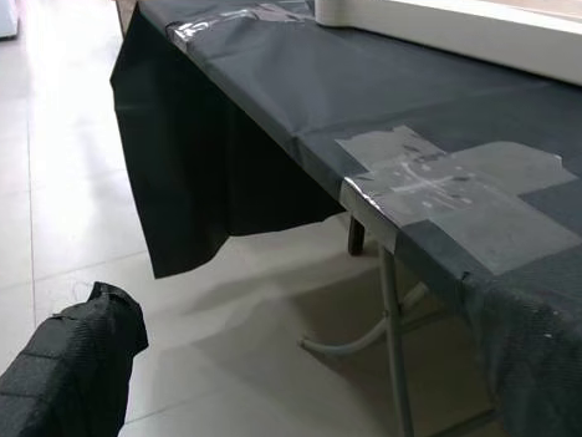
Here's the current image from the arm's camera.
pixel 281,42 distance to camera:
21.8in
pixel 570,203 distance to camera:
10.7in
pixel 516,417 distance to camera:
3.3in
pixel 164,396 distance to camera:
39.4in
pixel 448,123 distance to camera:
14.5in
